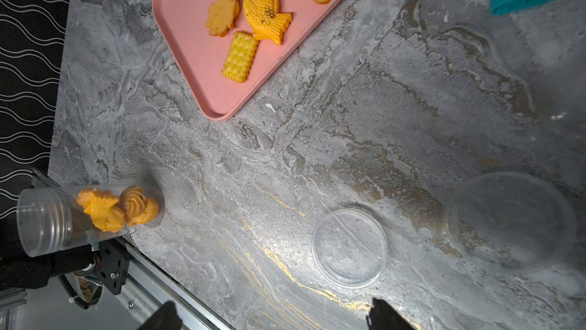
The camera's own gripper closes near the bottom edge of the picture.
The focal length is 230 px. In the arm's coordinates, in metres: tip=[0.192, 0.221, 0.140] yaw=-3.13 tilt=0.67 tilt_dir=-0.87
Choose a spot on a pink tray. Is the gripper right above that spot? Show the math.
Pink tray: at (180, 1)
Where the gripper would land: (341, 248)
Error right in the image ≈ -0.209 m
Error up in the image ≈ 0.284 m
Image right, in the arm's axes = (cos(yaw), sin(yaw)) = (cos(-3.13), sin(-3.13)) = (-1.000, -0.012)
Image up, in the arm's axes = (-sin(yaw), cos(yaw)) = (0.012, -1.000)
Move = error right * image right + error up * image up = -0.209 * (-1.000, -0.012) + 0.284 * (0.012, -1.000) = (0.212, -0.281) m
New position = tip + move = (0.192, 0.221) + (0.212, -0.281) = (0.404, -0.060) m
Distance to move = sqrt(0.212^2 + (-0.281)^2) = 0.352 m
Lined up (within 0.02 m)? 0.352 >= 0.02, so no
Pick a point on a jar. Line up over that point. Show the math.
Jar: at (66, 218)
Where the gripper would land: (341, 248)
Error right in the image ≈ -0.258 m
Error up in the image ≈ 0.021 m
Image right, in the arm's axes = (cos(yaw), sin(yaw)) = (cos(-3.13), sin(-3.13)) = (-1.000, -0.012)
Image up, in the arm's axes = (-sin(yaw), cos(yaw)) = (0.012, -1.000)
Move = error right * image right + error up * image up = -0.258 * (-1.000, -0.012) + 0.021 * (0.012, -1.000) = (0.258, -0.018) m
New position = tip + move = (0.192, 0.221) + (0.258, -0.018) = (0.450, 0.203) m
Distance to move = sqrt(0.258^2 + (-0.018)^2) = 0.259 m
Lined up before moving (within 0.02 m)? 0.259 >= 0.02, so no
